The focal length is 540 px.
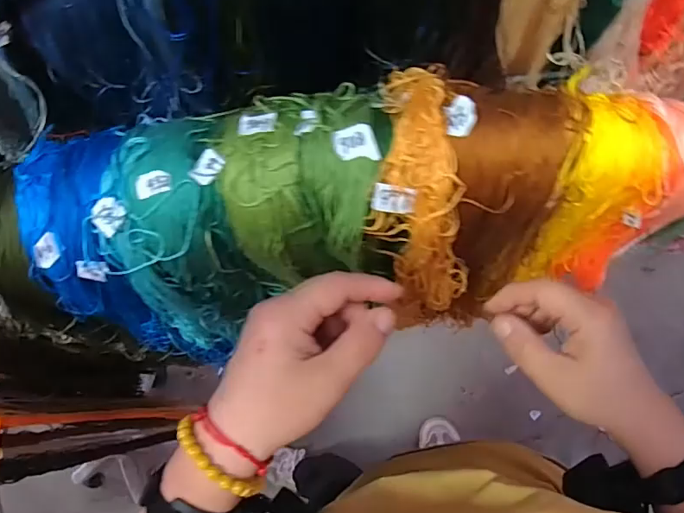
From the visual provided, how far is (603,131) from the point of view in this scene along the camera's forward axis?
11.34 inches

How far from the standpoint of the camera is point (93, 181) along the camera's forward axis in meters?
0.312

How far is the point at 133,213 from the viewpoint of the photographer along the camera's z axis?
0.313m

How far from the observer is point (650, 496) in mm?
256

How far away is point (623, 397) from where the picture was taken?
0.264m

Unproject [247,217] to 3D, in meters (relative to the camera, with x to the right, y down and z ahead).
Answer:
(-0.056, -0.023, 0.311)

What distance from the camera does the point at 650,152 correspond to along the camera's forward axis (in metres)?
0.289

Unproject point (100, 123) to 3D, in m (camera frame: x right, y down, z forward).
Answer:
(-0.222, -0.124, 0.439)

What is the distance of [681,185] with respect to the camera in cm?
29.3

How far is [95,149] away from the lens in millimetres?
325

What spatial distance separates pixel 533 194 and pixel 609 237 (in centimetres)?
10.5

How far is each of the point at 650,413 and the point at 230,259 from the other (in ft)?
0.922

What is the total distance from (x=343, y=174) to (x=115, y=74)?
0.240 meters

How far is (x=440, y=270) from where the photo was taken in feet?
1.242

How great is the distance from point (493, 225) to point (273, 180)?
14.9 cm

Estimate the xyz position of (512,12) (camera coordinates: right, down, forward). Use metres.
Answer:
(0.122, -0.191, 0.364)
